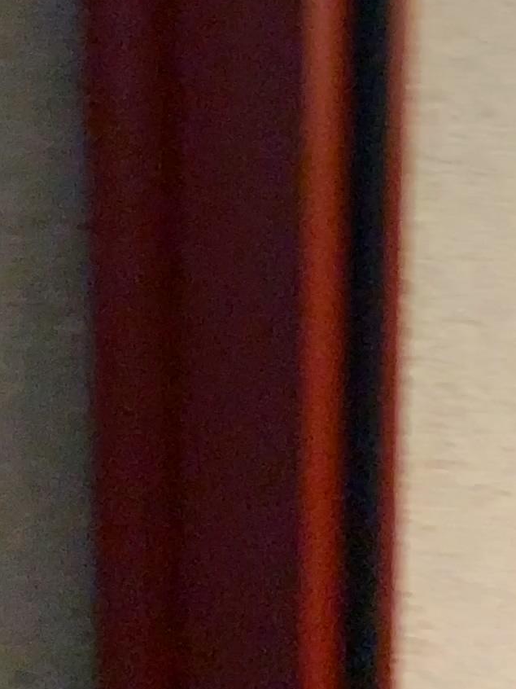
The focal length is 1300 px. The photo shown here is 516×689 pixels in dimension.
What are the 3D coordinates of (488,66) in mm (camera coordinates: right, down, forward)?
(118, -141, 652)

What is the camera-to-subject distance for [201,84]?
480 millimetres

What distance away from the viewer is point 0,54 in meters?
0.44

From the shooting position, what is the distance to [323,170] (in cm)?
50

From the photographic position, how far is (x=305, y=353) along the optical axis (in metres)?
0.52

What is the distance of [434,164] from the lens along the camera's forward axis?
0.61 metres

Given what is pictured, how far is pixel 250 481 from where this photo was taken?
0.54 m

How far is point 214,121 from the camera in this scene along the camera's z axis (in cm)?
48

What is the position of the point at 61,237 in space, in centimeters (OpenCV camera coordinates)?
(-7, -4, 49)

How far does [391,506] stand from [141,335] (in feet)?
0.41

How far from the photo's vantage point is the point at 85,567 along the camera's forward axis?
55 centimetres

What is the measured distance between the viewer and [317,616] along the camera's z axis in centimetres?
56

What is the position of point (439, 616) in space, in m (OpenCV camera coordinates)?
(0.10, 0.15, 0.74)
